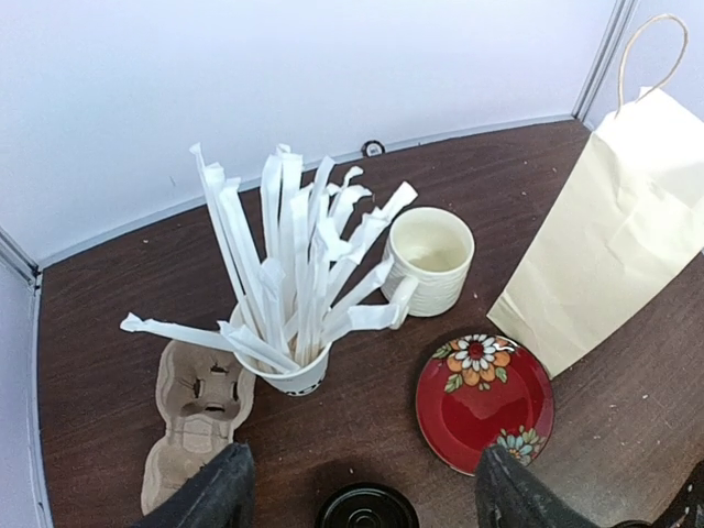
Would the red flowered plate at (x=485, y=393) remain out ahead of the end effector after it moves 500 millimetres forward?
1) Yes 2) No
Answer:
2
How far left/right must the TCP travel to sit in line with the red flowered plate at (x=485, y=393)?
1) 129 millimetres right 2) 129 millimetres left
Answer:
1
Along the gripper's forward direction, how far do the fingertips have left to the black lid at (x=365, y=505)?
1) 175 millimetres 2) 111 millimetres 3) 278 millimetres
Answer:
2
